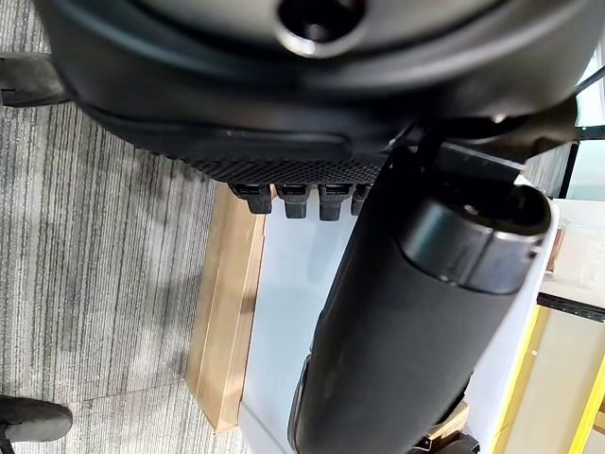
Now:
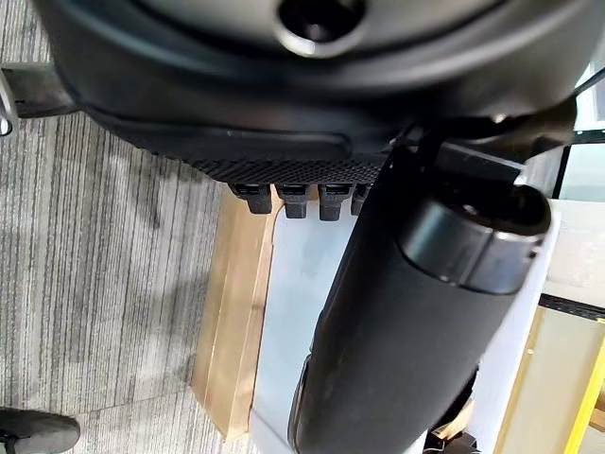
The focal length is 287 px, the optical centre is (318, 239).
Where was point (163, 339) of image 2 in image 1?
[156, 330]
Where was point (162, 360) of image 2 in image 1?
[155, 352]
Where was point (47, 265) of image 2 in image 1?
[39, 254]
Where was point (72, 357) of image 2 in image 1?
[64, 345]
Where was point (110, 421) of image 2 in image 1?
[102, 411]
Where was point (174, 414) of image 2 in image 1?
[168, 406]
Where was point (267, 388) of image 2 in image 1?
[256, 380]
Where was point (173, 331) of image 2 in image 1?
[166, 323]
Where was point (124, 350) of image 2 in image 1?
[117, 341]
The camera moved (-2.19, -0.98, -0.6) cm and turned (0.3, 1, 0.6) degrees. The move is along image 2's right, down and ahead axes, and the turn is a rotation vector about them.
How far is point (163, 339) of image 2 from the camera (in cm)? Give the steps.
Same point in image 1: (156, 330)
Lens distortion: small
Corrected for the turn = (156, 330) rotated by (-0.3, -1, -0.6) degrees = (150, 334)
Shift in x = 150 − 163 = -13 px
Pixels from centre = 150 − 318 = -168 px
Depth = (focal length × move right − pixels from centre × move ahead) / shift = (287 × (-2.19) − (-168) × (-0.6)) / (-13) = (-628.53 − 100.8) / (-13) = -729.33 / (-13) = 56.1 cm
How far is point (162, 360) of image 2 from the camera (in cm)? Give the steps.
Same point in image 1: (155, 352)
Lens distortion: small
Corrected for the turn = (155, 352) rotated by (-0.3, -1, -0.6) degrees = (149, 357)
Shift in x = 149 − 162 = -13 px
Pixels from centre = 149 − 318 = -169 px
Depth = (focal length × move right − pixels from centre × move ahead) / shift = (287 × (-2.19) − (-169) × (-0.6)) / (-13) = (-628.53 − 101.4) / (-13) = -729.93 / (-13) = 56.1 cm
